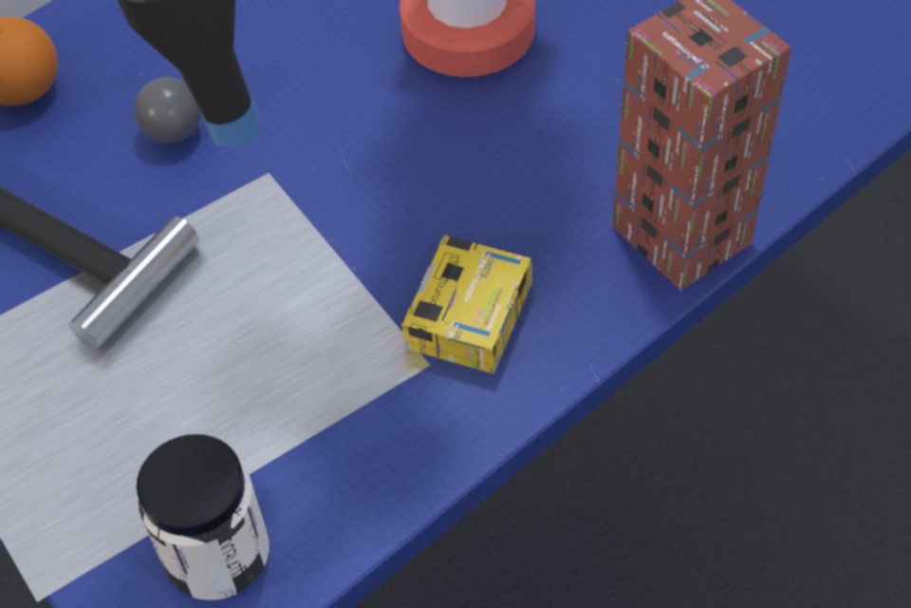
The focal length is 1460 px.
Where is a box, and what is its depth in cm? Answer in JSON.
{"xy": [468, 304], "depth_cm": 99.2}
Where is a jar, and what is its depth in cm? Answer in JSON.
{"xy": [202, 516], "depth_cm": 82.7}
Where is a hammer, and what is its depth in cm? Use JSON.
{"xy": [102, 263], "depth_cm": 103.3}
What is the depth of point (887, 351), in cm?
176.2
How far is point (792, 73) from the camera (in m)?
1.150
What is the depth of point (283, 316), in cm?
103.0
